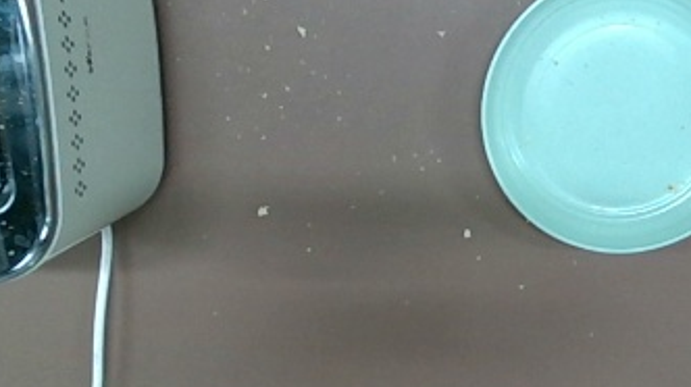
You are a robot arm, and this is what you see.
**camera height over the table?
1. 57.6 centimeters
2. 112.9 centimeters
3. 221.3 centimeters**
1

